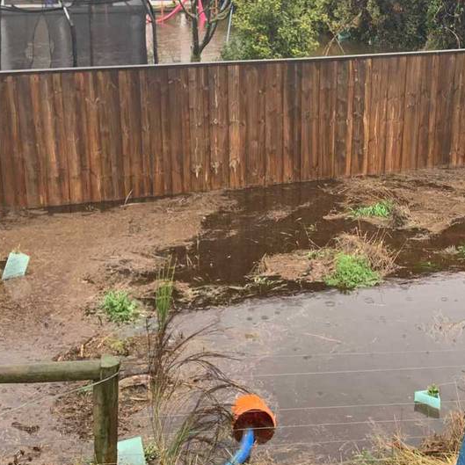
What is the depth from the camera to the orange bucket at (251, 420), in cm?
526.2
